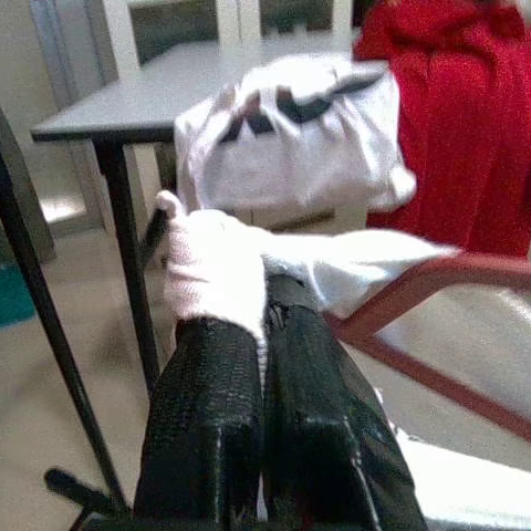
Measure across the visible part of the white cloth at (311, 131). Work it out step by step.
Real size ≈ 22.6 cm
Endpoints: (175, 131), (396, 131)
Size in the image = 396 - 175 = 221 px
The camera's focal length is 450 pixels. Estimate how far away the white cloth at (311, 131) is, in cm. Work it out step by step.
Distance from the camera = focal length * real size / size in the image = 450 * 22.6 / 221 = 46.0 cm
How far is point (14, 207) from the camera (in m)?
0.533
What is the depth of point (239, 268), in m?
0.079
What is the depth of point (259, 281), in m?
0.081
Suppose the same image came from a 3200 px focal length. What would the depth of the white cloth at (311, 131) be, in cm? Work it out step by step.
Distance from the camera = focal length * real size / size in the image = 3200 * 22.6 / 221 = 327.2 cm
